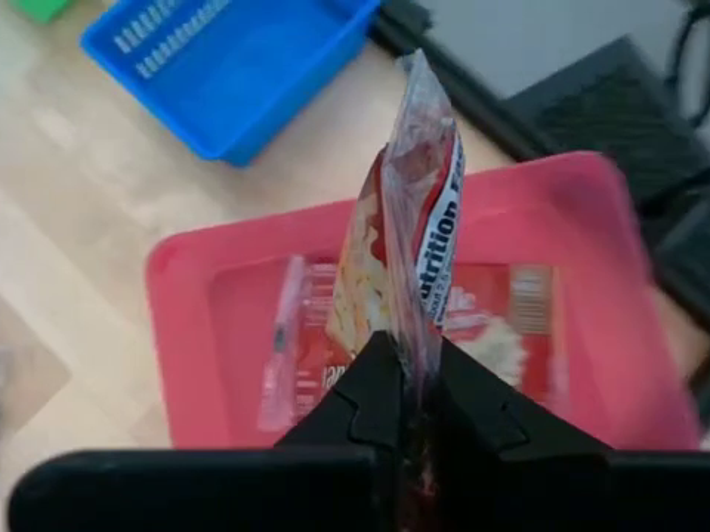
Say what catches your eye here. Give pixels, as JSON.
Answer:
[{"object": "red popcorn bag", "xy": [411, 207]}]

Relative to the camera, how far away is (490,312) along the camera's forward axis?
277mm

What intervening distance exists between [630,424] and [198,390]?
0.800 ft

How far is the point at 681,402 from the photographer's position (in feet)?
0.79

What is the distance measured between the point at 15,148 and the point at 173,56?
0.13 meters

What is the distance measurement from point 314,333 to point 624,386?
0.18 m

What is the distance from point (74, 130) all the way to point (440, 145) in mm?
325

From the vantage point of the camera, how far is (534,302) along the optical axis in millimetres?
287

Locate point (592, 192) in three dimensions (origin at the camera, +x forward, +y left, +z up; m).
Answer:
(0.260, -0.130, 0.040)

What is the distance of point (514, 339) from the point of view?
273 mm

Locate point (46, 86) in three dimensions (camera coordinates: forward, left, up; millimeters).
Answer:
(341, 221, 129)

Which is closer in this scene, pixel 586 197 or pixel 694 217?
pixel 586 197

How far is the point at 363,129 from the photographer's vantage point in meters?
0.33

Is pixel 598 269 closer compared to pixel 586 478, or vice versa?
pixel 586 478

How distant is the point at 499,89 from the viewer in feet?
1.07

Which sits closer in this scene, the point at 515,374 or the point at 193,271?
the point at 515,374

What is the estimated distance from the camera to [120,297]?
312 millimetres

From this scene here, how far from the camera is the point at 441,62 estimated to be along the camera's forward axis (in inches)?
12.70
